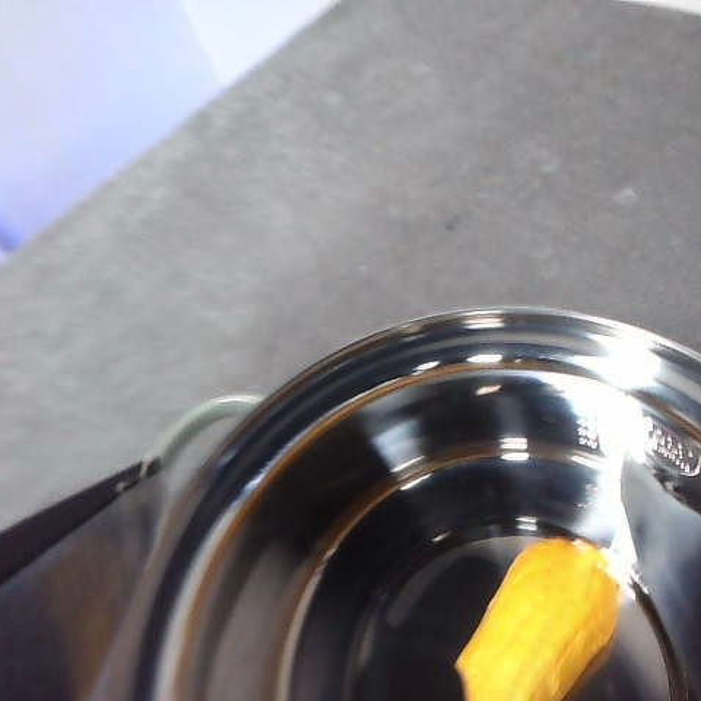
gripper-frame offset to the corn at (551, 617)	right by 5.4 cm, down by 9.9 cm and forward by 6.7 cm
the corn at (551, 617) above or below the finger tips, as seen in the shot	below
